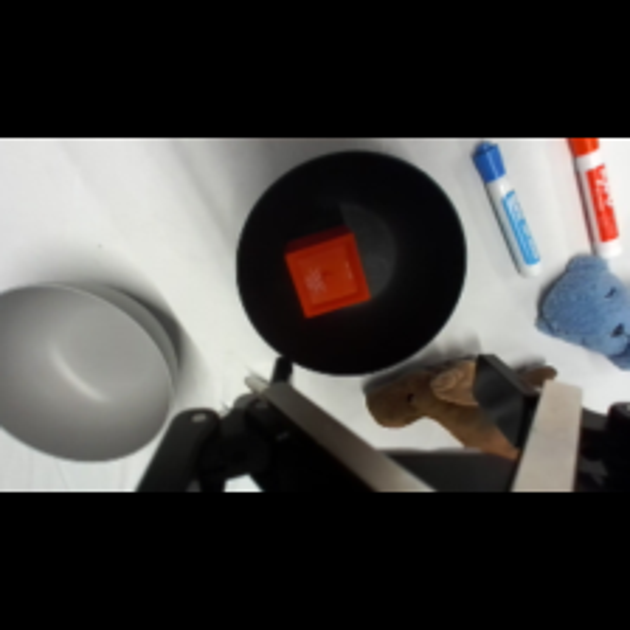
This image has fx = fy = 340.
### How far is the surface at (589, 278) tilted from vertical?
35 deg

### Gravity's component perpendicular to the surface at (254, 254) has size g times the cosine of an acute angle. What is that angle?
66 deg

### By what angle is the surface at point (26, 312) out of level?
63 deg

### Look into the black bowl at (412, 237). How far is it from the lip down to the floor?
5.7 cm

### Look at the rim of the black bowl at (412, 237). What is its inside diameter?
16.3 cm

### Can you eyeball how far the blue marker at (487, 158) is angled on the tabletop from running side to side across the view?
59 deg

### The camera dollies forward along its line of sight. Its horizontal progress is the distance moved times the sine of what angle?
20 deg

